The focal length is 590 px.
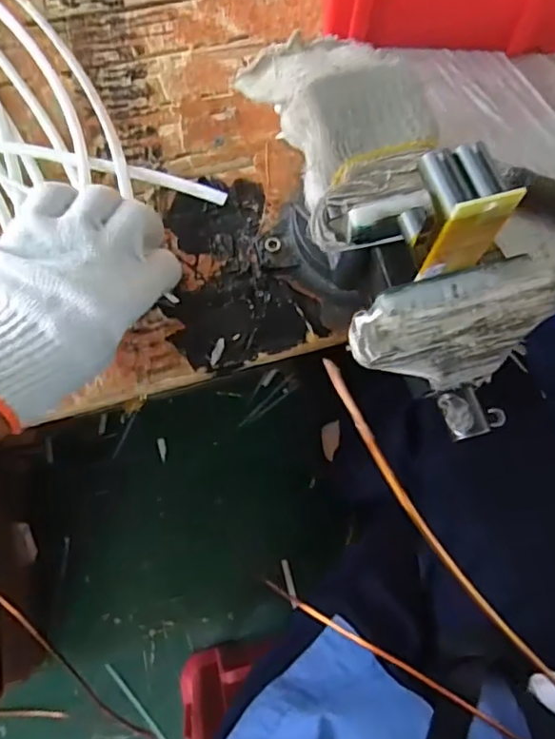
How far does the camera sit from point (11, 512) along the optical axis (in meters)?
1.069

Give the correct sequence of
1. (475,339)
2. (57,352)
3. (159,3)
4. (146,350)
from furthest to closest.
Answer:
1. (159,3)
2. (146,350)
3. (57,352)
4. (475,339)

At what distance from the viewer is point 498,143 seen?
0.473 meters

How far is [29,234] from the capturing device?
0.329 metres

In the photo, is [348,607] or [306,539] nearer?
[348,607]

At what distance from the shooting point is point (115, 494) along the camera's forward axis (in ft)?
3.735

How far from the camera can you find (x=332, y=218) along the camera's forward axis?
300 mm

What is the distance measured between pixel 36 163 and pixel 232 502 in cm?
83.2

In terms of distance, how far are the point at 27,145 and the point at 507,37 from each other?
1.348 feet

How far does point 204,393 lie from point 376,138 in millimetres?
903

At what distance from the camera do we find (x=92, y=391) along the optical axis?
39.7 cm

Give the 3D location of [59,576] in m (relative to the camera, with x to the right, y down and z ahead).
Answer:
(-0.378, 0.353, 1.078)

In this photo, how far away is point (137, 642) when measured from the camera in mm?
1065

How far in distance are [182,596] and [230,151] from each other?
2.859 feet

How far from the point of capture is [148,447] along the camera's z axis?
3.820ft

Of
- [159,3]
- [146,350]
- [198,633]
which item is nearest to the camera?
[146,350]

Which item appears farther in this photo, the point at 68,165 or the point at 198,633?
the point at 198,633

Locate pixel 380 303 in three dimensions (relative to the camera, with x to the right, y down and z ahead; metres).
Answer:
(0.050, -0.033, 0.286)

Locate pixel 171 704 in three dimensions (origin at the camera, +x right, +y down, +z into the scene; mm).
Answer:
(-173, 540, 1040)

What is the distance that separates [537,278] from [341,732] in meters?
0.341

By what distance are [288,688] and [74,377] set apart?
317 mm

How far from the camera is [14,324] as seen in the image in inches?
12.37

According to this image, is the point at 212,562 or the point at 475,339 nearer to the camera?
the point at 475,339
